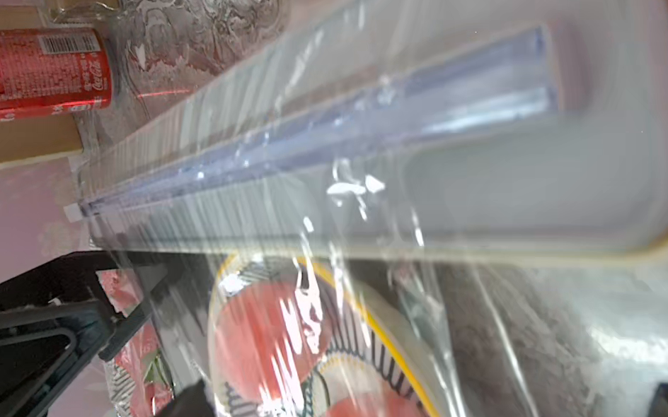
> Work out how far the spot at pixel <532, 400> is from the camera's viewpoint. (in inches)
~6.1 inches
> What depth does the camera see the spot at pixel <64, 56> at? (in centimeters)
~41.3 centimeters
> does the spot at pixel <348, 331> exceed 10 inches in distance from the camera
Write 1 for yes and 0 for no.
0
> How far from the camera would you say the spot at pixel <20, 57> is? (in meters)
~0.398 meters
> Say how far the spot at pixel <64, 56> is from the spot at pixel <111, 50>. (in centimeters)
~3.9 centimeters
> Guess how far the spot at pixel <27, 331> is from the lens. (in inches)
~9.0 inches
